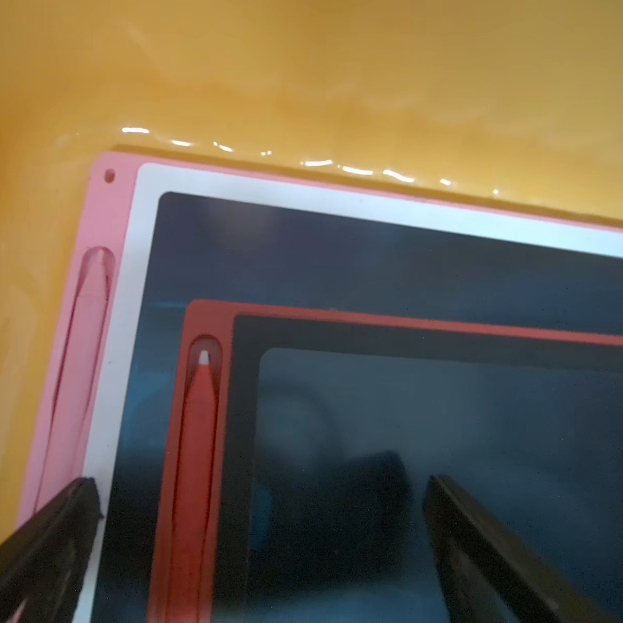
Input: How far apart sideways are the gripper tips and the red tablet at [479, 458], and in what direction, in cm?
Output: 7.0cm to the right.
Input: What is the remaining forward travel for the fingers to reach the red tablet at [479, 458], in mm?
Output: 18mm.
